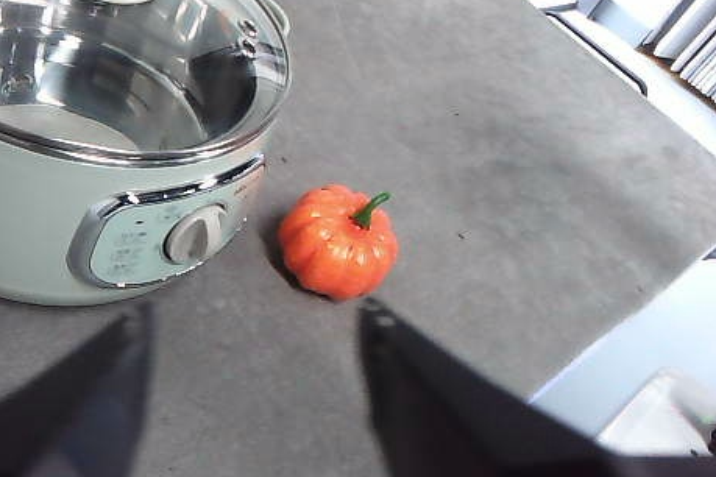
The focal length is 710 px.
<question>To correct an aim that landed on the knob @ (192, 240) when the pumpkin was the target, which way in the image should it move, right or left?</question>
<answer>right</answer>
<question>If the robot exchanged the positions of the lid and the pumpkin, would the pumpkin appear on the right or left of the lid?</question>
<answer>left</answer>
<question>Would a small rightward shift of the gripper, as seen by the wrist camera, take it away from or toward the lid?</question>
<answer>away from</answer>
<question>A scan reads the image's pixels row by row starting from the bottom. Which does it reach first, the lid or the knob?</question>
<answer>the knob</answer>
